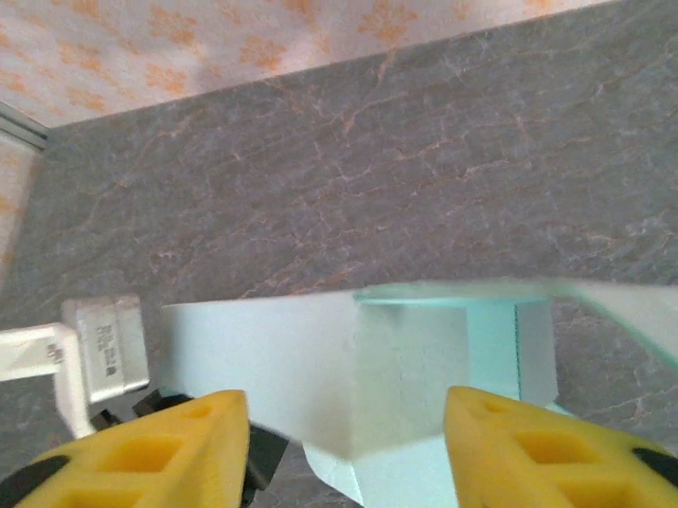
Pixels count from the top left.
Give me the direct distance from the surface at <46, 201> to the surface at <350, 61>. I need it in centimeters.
48.0 centimeters
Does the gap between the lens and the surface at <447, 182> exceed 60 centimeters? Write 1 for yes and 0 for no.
0
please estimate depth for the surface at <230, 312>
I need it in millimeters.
154 millimeters
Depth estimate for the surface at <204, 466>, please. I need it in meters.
0.068 meters
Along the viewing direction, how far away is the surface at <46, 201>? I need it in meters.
0.595 meters
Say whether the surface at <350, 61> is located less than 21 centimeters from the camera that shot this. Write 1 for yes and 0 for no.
0
